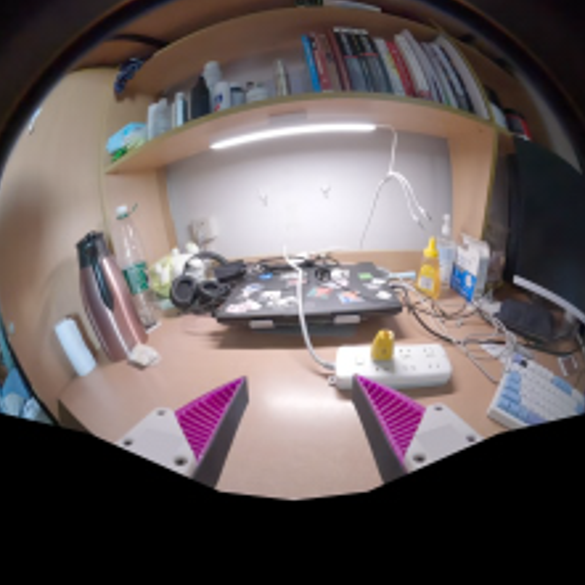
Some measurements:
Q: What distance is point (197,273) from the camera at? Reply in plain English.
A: I'd say 24.5 in.
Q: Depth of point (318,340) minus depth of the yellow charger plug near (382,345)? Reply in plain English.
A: Just about 4.9 in.
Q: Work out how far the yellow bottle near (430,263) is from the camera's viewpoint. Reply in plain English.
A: About 18.8 in from the camera.
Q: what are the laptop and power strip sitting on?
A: a light wooden desk
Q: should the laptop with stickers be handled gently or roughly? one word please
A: gently
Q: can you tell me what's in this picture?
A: a gripper with two magenta-ridged fingers is over a cluttered desk with a sticker-covered laptop, a white power strip, bottles, headphones and a keyboard, below a shelf of books.
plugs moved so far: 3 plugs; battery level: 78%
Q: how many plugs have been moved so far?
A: 3 plugs have been moved so far.
